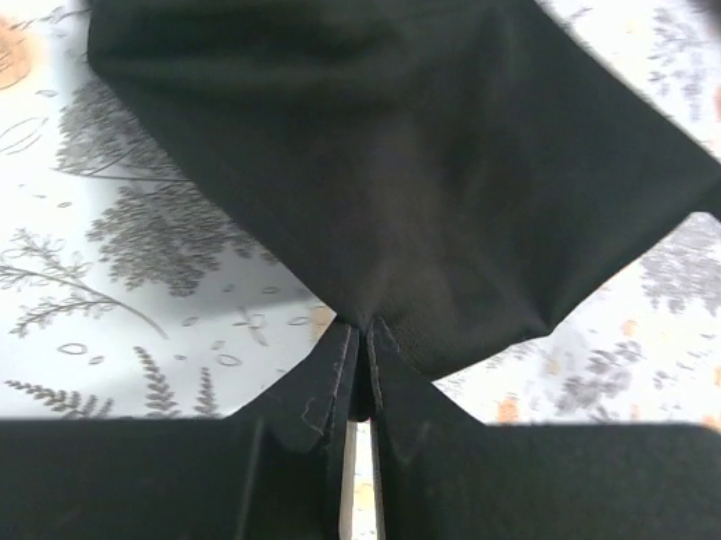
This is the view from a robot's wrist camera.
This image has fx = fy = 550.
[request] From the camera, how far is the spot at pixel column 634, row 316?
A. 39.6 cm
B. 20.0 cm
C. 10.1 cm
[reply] A
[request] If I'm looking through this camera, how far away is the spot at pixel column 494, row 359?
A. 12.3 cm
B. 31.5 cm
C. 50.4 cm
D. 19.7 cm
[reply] B
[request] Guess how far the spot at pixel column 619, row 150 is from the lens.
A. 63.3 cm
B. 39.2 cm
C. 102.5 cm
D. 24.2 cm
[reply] D
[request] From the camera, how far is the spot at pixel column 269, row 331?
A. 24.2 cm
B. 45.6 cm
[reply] A
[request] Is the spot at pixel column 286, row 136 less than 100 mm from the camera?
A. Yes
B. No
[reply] B
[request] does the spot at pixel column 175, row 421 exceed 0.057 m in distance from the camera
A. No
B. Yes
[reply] A
